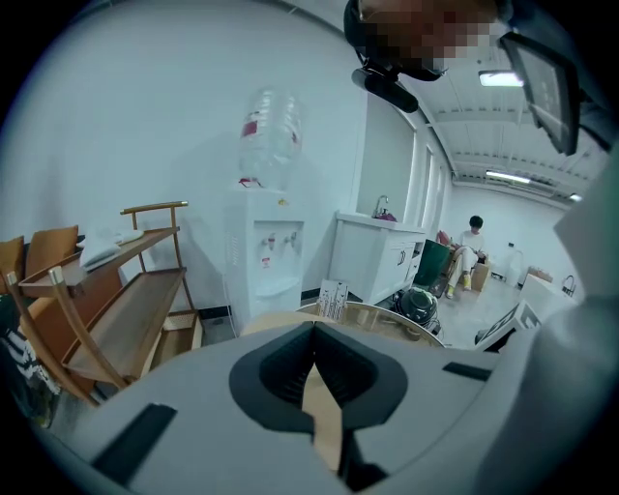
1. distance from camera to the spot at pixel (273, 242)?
21.2 in
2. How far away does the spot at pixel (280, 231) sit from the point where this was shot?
22.7 in
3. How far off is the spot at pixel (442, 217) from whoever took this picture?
120.0 in
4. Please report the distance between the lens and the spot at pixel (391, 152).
60.4 in
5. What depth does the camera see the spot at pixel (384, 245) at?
34.7 in
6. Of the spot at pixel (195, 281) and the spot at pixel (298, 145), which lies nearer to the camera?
the spot at pixel (298, 145)
